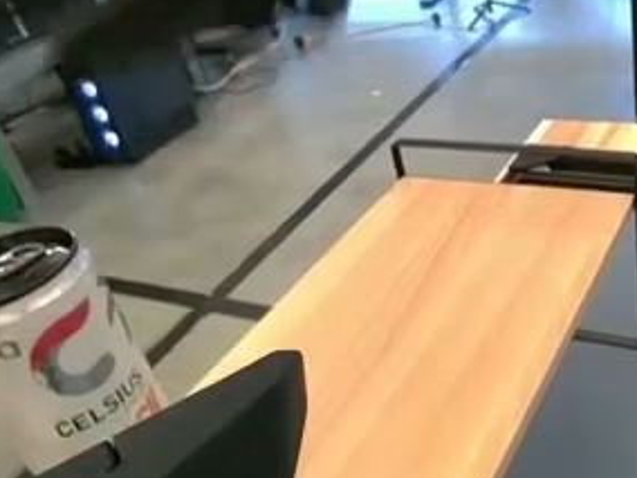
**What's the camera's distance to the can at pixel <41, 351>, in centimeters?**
approx. 28 cm

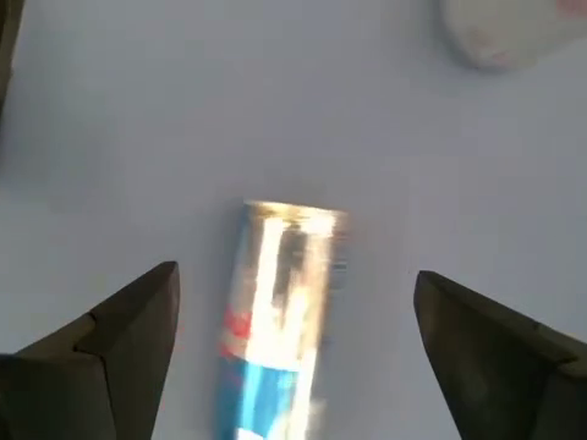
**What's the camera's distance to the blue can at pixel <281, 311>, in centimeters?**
approx. 16 cm

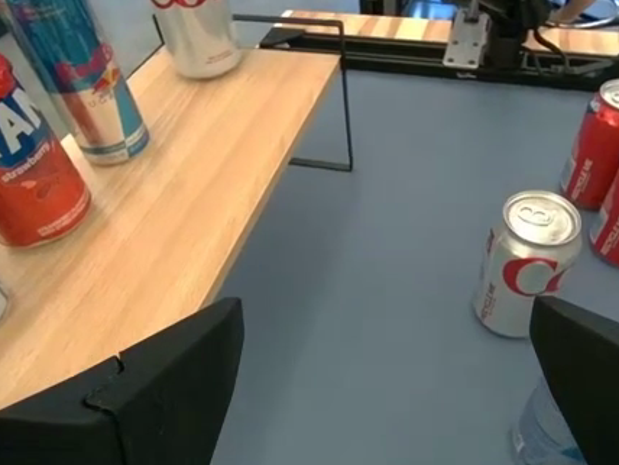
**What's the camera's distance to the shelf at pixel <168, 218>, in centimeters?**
approx. 34 cm

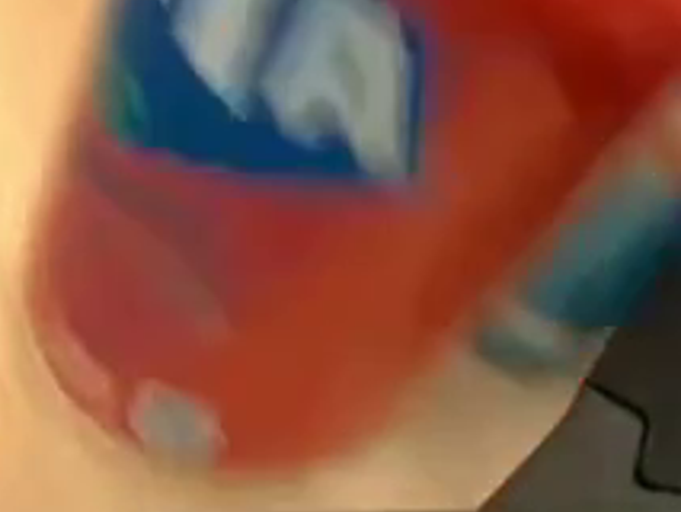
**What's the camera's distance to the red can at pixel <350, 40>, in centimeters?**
approx. 10 cm

